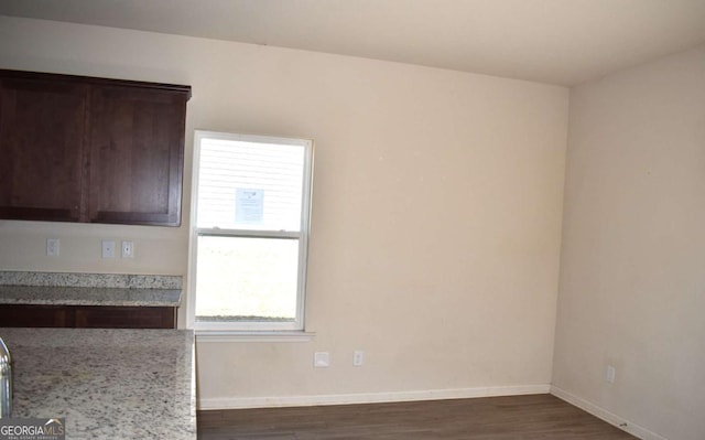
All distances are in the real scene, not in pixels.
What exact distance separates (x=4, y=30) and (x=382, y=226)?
116 inches

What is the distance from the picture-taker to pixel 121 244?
3570 millimetres

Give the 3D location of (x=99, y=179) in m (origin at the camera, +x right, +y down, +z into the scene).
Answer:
(-1.61, -0.26, 3.26)

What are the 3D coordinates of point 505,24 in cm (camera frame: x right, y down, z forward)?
(94, -120, 315)

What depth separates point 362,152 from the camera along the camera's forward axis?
158 inches

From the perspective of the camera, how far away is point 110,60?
353 centimetres

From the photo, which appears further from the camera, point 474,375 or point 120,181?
point 474,375

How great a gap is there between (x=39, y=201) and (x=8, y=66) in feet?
3.22

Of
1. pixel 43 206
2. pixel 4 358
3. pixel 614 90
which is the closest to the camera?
pixel 4 358

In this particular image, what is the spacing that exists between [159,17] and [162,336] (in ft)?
7.25

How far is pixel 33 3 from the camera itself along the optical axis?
10.3 ft

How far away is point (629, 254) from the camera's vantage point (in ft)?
12.6

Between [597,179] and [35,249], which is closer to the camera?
[35,249]

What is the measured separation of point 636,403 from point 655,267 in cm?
100

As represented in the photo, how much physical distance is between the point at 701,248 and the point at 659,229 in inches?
13.1

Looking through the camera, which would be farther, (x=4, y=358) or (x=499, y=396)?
(x=499, y=396)

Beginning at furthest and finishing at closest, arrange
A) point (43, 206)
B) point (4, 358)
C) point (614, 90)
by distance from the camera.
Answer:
1. point (614, 90)
2. point (43, 206)
3. point (4, 358)

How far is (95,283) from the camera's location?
3.50 metres

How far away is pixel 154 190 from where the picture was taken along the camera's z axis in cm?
334

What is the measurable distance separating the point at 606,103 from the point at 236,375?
3.60m

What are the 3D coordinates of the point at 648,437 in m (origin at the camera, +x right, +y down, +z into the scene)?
(2.07, 1.52, 3.57)

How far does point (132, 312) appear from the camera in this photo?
3.09 meters

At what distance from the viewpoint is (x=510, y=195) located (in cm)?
438
